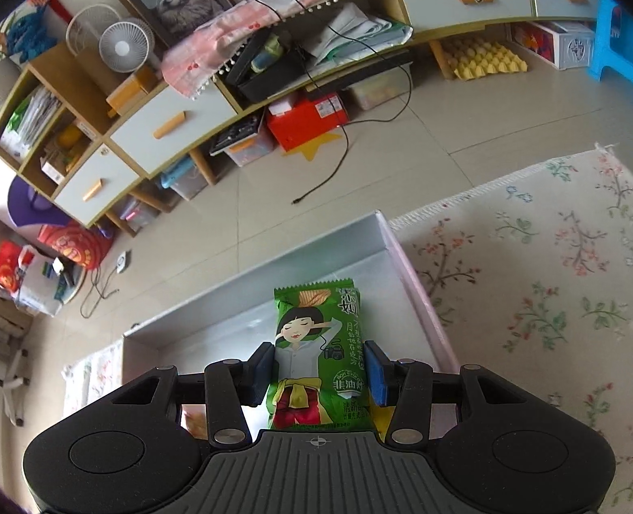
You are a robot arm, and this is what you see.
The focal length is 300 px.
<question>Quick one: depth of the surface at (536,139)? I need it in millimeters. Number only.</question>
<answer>581</answer>
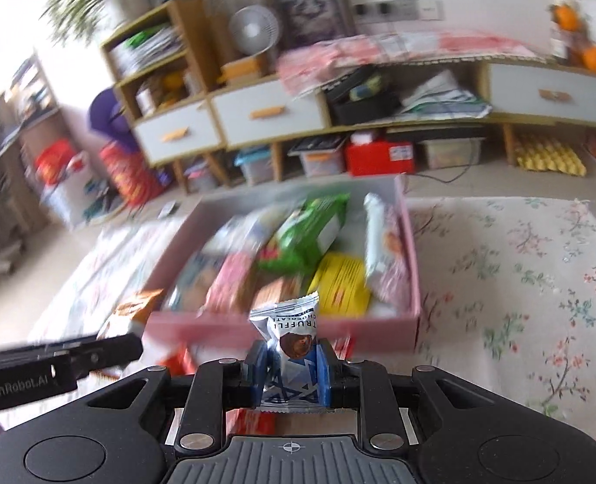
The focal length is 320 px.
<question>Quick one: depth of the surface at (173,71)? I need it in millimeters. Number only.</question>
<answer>1146</answer>
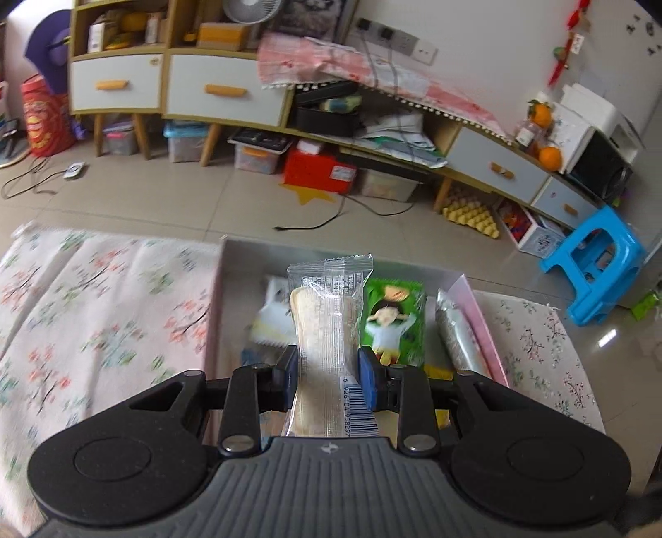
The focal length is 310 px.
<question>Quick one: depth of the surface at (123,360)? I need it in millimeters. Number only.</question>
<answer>193</answer>
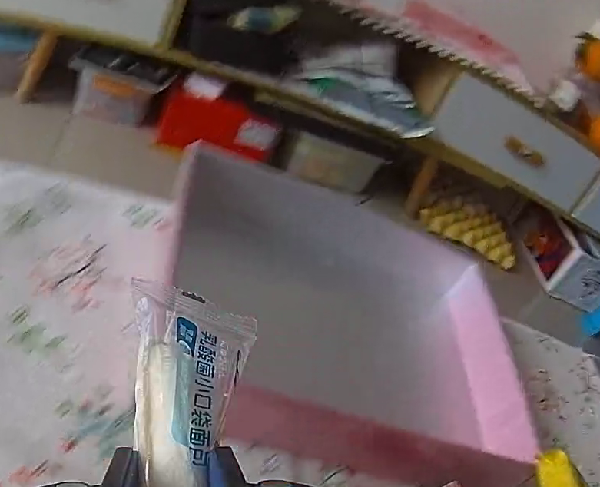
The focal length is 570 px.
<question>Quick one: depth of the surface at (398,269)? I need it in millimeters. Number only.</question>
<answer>470</answer>
